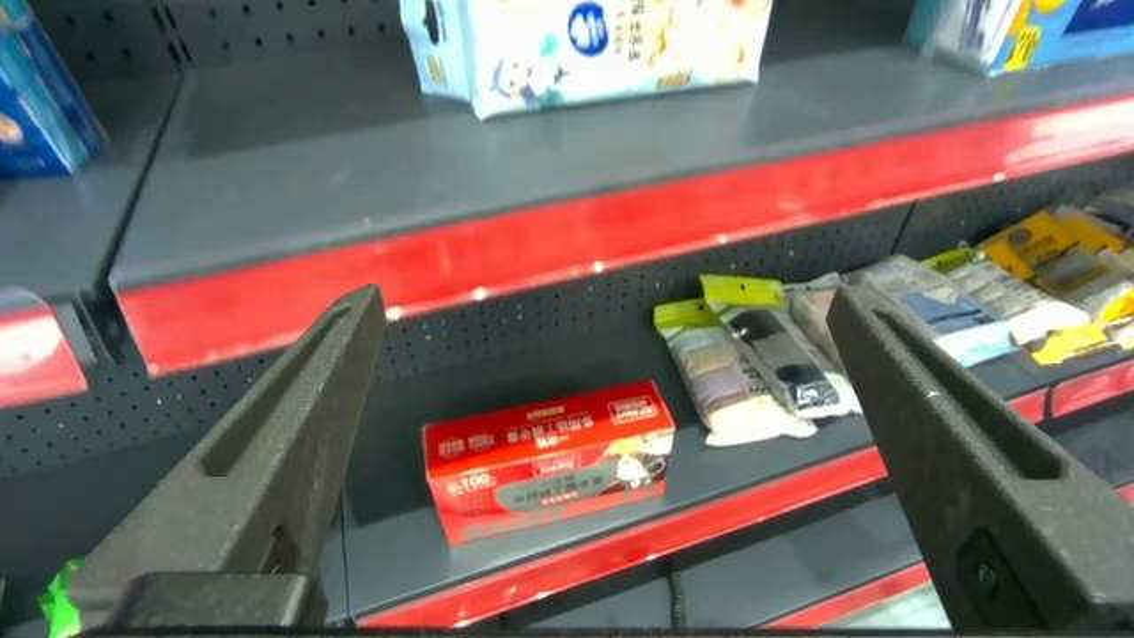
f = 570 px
[request] Length of the red box at x=551, y=456 (longest side)? Round it.
[reply] 0.23 meters.
[request] At what distance from the camera does the red box at x=551, y=456 appear? Round it.
[reply] 0.52 meters.
